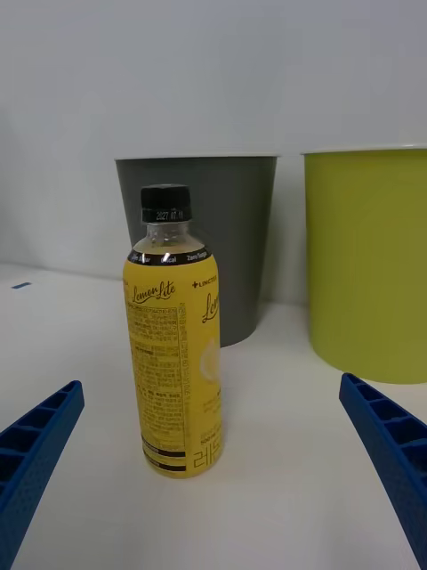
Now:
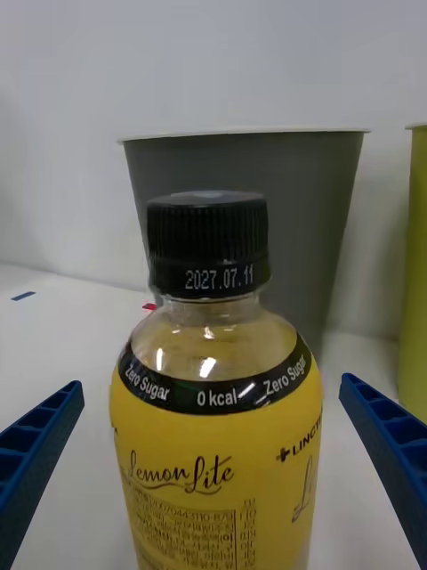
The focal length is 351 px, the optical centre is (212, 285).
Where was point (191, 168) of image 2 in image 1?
[161, 179]
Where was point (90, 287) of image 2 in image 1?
[79, 279]
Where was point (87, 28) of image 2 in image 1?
[83, 71]
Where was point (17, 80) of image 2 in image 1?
[21, 107]
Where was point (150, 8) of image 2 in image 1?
[133, 61]
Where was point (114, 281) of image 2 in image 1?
[99, 274]
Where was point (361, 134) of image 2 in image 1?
[275, 158]
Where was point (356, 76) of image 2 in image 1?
[281, 117]
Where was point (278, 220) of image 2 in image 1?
[218, 213]
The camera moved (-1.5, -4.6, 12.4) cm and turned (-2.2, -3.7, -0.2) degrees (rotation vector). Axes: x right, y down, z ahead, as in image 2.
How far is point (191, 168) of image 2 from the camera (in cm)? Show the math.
Same point in image 1: (161, 179)
Lens distortion: small
Without the rotation = (161, 179) rotated by (2.2, 3.7, 0.2) degrees = (184, 165)
Disparity in x = 184 − 191 = -7 px, too small to triangulate
Depth by eye ≈ 22.4 cm
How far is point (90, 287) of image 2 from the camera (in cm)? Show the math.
Same point in image 1: (79, 279)
Lens distortion: small
Without the rotation = (79, 279) rotated by (2.2, 3.7, 0.2) degrees = (104, 265)
Disparity in y = 265 − 287 = -22 px
Pixels from centre = 265 − 285 = -20 px
Depth = (focal length × move down − pixels from centre × move ahead) / disparity = (351 × (-4.6) − (-20) × 12.4) / (-22) = (-1614.6 − (-248)) / (-22) = -1366.6 / (-22) = 62.1 cm
